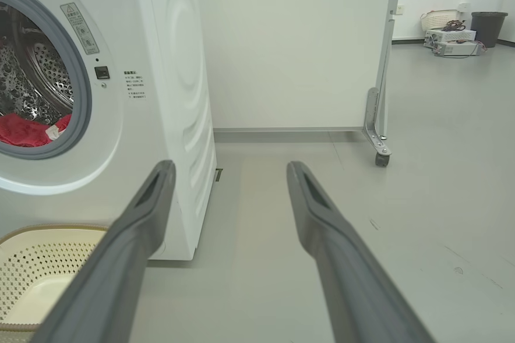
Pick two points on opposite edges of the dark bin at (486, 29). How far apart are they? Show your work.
Actual size ≈ 27.3 cm
Opposite edges: (471, 29), (500, 29)
Size in the image = 500 - 471 = 29 px
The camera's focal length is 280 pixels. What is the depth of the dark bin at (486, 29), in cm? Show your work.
Distance = focal length * actual size / size in the image = 280 * 27.3 / 29 = 263.6 cm
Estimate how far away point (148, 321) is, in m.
0.563
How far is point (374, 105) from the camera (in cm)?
102.5
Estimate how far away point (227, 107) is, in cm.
110.0
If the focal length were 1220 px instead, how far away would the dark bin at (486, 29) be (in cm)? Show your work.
Distance = focal length * actual size / size in the image = 1220 * 27.3 / 29 = 1148.5 cm
